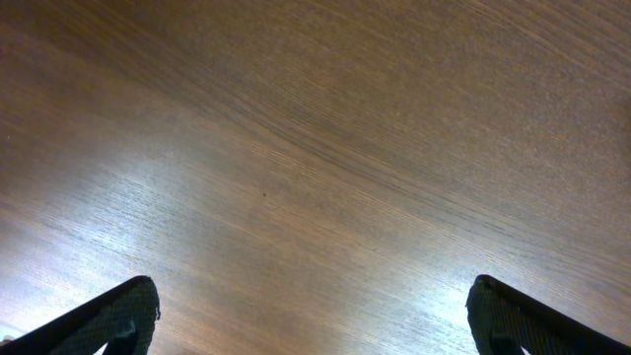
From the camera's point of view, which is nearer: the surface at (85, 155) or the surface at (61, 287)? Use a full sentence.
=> Of the surface at (61, 287) and the surface at (85, 155), the one nearer the lens is the surface at (85, 155).
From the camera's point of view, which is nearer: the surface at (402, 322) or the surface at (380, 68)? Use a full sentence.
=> Of the surface at (380, 68) and the surface at (402, 322), the one nearer the lens is the surface at (380, 68).
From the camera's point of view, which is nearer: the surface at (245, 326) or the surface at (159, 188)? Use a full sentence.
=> Of the surface at (159, 188) and the surface at (245, 326), the one nearer the lens is the surface at (159, 188).
